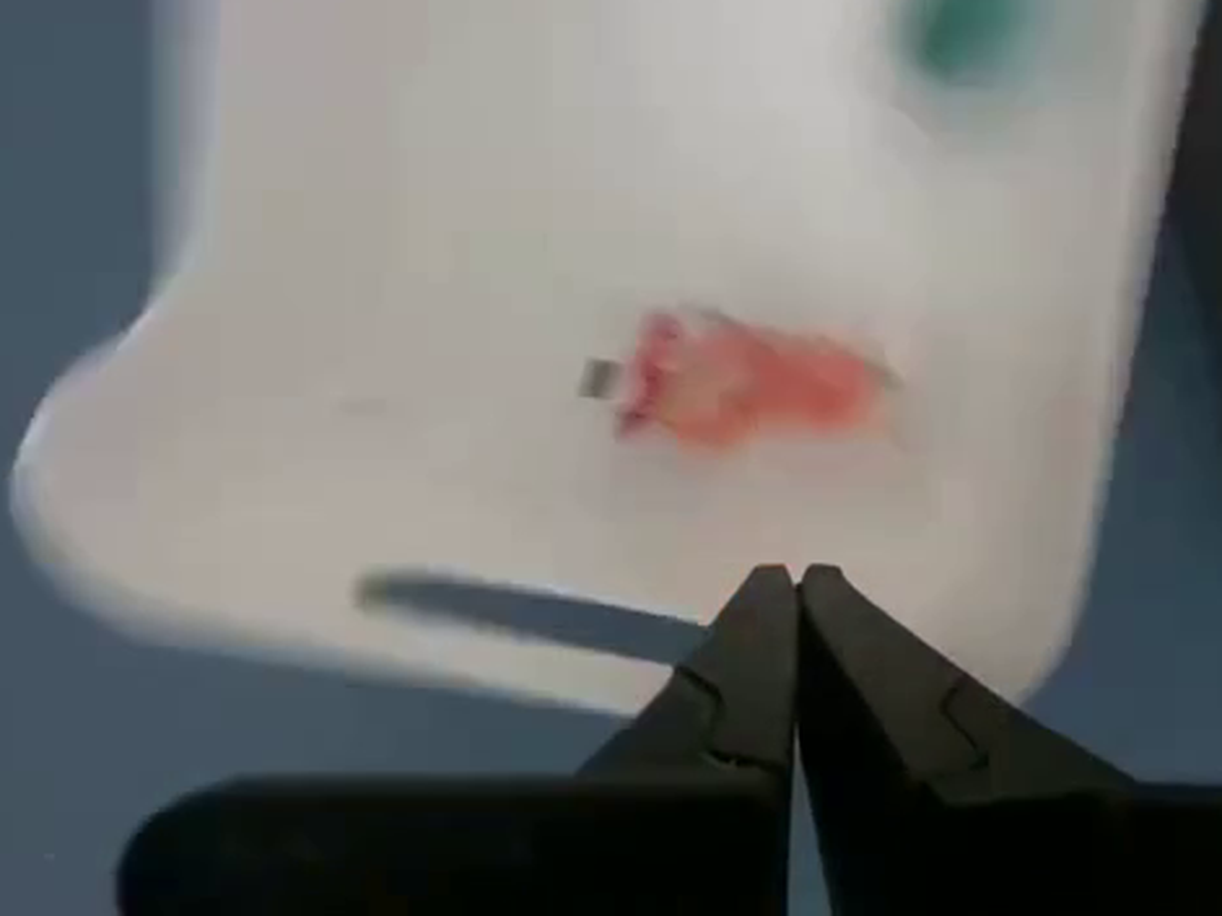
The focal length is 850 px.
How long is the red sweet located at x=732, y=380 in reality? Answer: 0.054 meters.
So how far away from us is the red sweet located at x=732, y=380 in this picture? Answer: 0.179 meters.
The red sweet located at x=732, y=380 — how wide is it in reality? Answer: 0.025 meters.
